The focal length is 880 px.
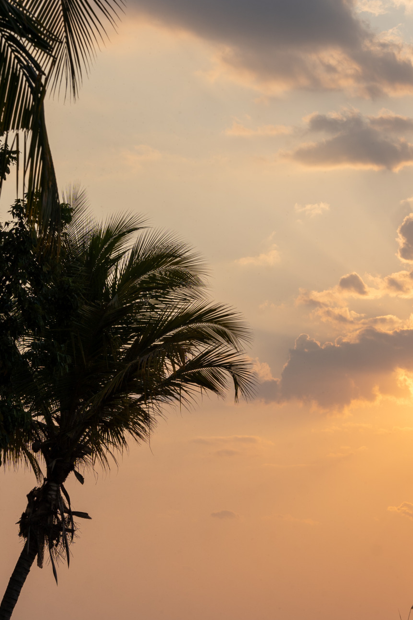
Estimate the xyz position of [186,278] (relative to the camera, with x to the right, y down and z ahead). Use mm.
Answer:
(-366, -599, 17275)

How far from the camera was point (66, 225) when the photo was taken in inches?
553

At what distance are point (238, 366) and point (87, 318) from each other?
304 centimetres

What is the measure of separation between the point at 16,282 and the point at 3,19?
700cm

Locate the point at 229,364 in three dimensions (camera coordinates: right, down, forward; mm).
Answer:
(444, 1067, 17053)

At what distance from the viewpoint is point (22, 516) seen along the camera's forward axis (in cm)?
1569

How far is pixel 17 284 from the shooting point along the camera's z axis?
506 inches

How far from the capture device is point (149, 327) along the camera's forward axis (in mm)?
16691

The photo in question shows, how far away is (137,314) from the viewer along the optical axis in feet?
55.2

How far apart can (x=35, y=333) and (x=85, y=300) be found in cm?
337

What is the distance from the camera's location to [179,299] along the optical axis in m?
17.2

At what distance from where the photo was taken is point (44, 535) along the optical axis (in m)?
15.5

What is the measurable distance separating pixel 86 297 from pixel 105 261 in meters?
0.82

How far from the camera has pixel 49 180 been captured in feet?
21.4

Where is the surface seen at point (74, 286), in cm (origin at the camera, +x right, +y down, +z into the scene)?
(-205, -34, 1410)

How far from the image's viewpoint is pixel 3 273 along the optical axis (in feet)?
42.0
